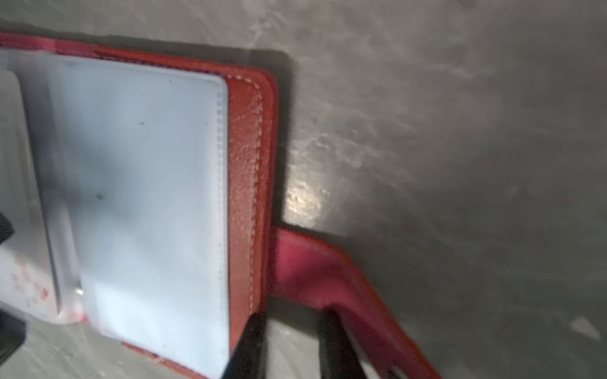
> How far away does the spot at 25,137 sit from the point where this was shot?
From the viewpoint of this photo, the spot at 25,137 is 10.3 centimetres away.
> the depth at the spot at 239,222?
Measured from the camera, the spot at 239,222 is 9.3 centimetres away.
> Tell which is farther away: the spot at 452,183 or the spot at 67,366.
Of the spot at 452,183 and the spot at 67,366, the more distant from the viewpoint is the spot at 67,366.
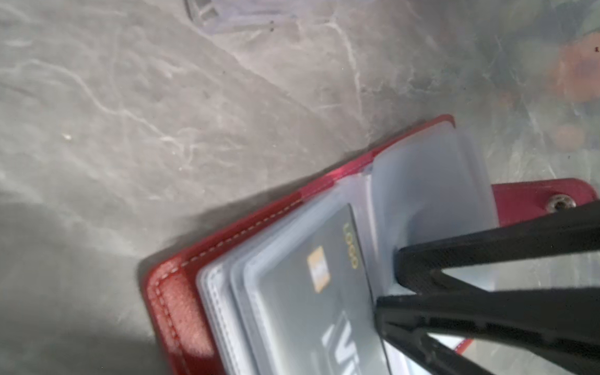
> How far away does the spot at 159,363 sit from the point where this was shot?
From the viewpoint of this photo, the spot at 159,363 is 8.3 centimetres away.
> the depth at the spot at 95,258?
Measured from the camera, the spot at 95,258 is 7.3 centimetres away.
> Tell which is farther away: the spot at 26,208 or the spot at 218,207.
Of the spot at 26,208 and the spot at 218,207, the more distant from the viewpoint is the spot at 218,207.
